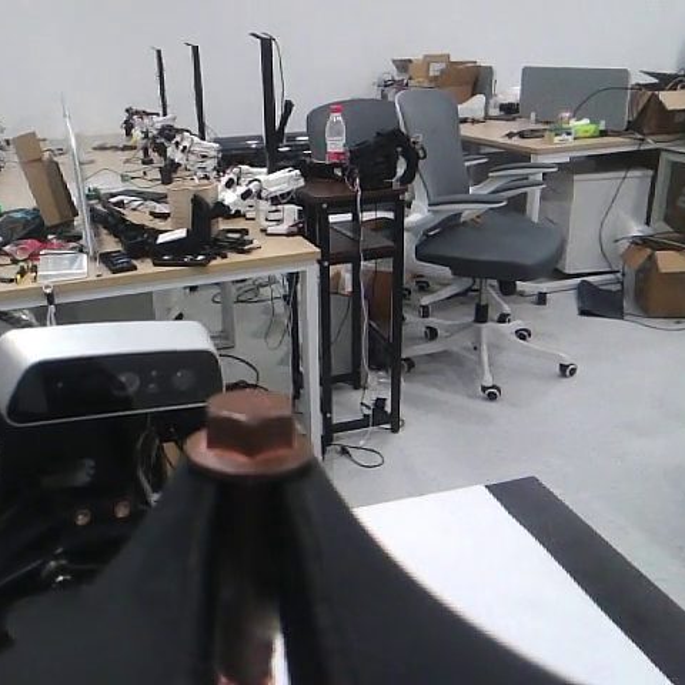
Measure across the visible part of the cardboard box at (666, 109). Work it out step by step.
Physical size ~ 18.9 cm
Edge pixels: (666, 90), (666, 133)
Size in pixels = 133 - 90 = 43 px
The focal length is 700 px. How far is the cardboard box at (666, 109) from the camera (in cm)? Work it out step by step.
Depth = focal length * physical size / size in pixels = 700 * 18.9 / 43 = 307.7 cm
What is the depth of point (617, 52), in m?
4.495
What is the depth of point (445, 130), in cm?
256.6
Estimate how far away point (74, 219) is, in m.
2.231
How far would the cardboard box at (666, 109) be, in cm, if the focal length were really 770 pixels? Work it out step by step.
Depth = focal length * physical size / size in pixels = 770 * 18.9 / 43 = 338.4 cm
